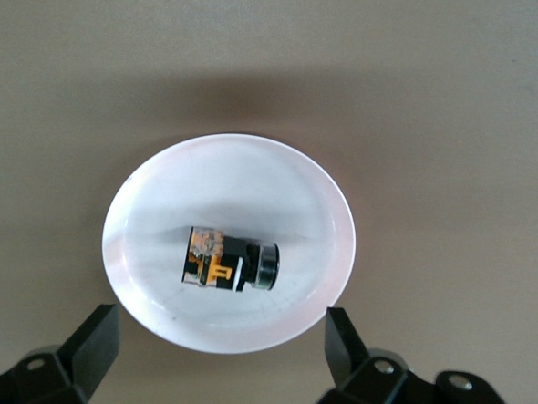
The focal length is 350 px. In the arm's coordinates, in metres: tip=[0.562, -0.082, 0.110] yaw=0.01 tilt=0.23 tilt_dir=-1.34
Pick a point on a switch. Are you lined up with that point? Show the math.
Switch: at (228, 261)
Going straight down, the gripper lands at: (225, 217)
Error right in the image ≈ 0.002 m
Error up in the image ≈ -0.019 m
Image right, in the arm's axes = (cos(yaw), sin(yaw)) = (cos(0.01), sin(0.01)) = (1.000, 0.010)
Image up, in the arm's axes = (-sin(yaw), cos(yaw)) = (-0.010, 1.000)
Move = error right × image right + error up × image up = 0.002 × (1.000, 0.010) + (-0.019) × (-0.010, 1.000) = (0.002, -0.019) m
New position = tip + move = (0.562, -0.082) + (0.002, -0.019) = (0.564, -0.101) m
Distance to move = √(0.002² + (-0.019)²) = 0.019 m
Lined up (within 0.02 m)? 0.019 < 0.02, so yes
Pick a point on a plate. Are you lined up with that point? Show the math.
Plate: at (228, 171)
Going straight down, the gripper lands at: (225, 217)
Error right in the image ≈ 0.004 m
Error up in the image ≈ 0.036 m
Image right, in the arm's axes = (cos(yaw), sin(yaw)) = (cos(0.01), sin(0.01)) = (1.000, 0.010)
Image up, in the arm's axes = (-sin(yaw), cos(yaw)) = (-0.010, 1.000)
Move = error right × image right + error up × image up = 0.004 × (1.000, 0.010) + 0.036 × (-0.010, 1.000) = (0.004, 0.036) m
New position = tip + move = (0.562, -0.082) + (0.004, 0.036) = (0.566, -0.046) m
Distance to move = √(0.004² + 0.036²) = 0.036 m
Lined up (within 0.02 m)? 0.036 ≥ 0.02, so no
